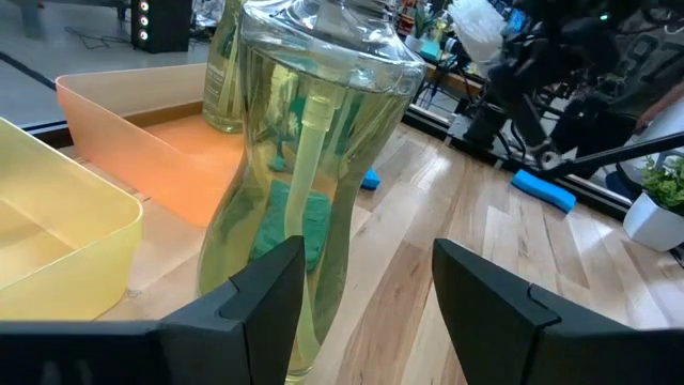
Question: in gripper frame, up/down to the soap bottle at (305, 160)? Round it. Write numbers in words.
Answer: Up: three centimetres

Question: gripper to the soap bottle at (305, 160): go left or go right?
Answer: Left

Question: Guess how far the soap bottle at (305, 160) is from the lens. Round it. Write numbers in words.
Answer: Eleven centimetres

